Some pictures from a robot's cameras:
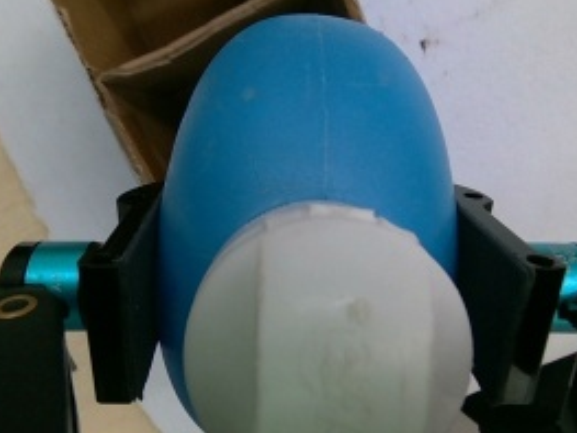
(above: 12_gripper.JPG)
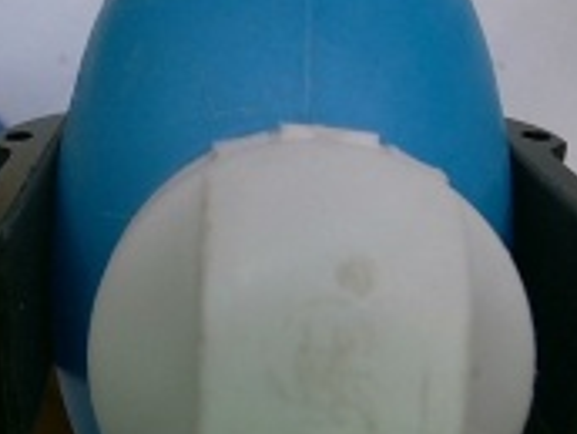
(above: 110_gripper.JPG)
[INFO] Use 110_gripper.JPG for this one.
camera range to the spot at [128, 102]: 8.3 cm.
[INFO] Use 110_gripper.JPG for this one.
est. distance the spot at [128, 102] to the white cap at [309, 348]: 4.0 cm.
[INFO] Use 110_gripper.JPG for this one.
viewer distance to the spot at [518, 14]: 44.1 cm.
